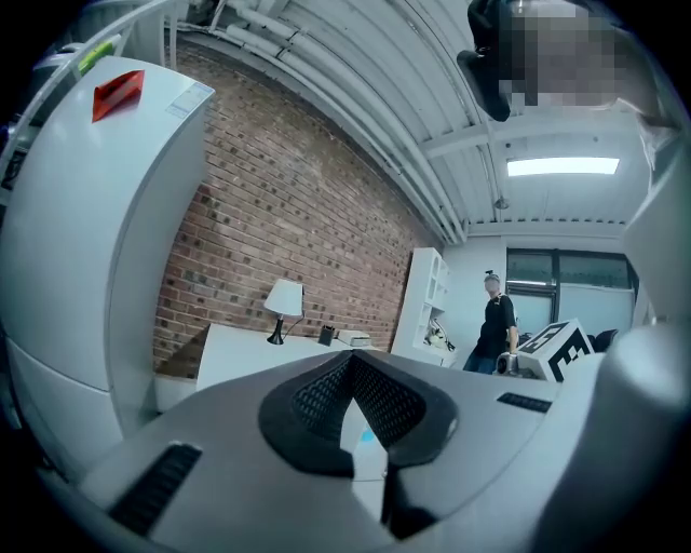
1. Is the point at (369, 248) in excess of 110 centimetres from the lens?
yes
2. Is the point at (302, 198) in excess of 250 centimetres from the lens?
no
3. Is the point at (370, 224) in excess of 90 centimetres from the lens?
yes
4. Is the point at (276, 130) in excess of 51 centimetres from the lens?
yes
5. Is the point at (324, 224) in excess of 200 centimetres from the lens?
no
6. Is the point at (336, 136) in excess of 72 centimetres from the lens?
yes
